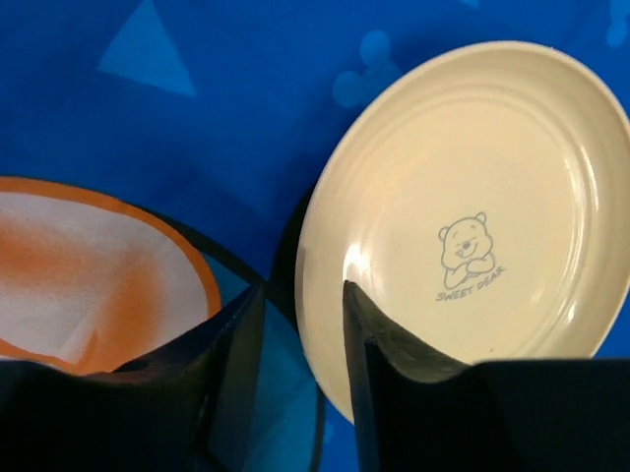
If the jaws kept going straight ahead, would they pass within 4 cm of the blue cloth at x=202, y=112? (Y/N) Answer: N
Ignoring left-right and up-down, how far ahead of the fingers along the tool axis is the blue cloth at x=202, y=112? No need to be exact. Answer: about 6 cm
